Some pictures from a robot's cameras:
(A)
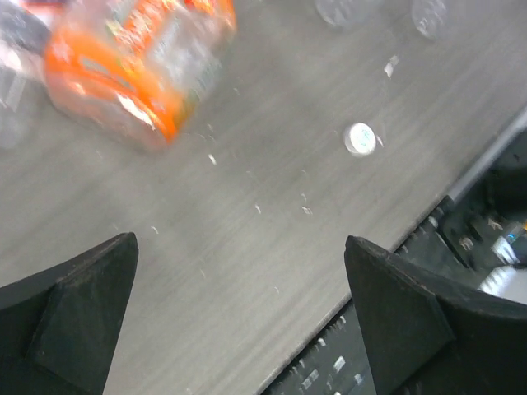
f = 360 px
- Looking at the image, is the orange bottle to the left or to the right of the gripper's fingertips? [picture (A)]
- Left.
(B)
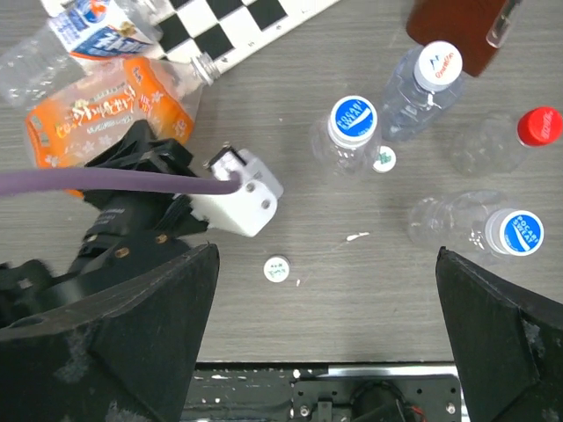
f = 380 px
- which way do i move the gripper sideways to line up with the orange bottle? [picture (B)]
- Left.
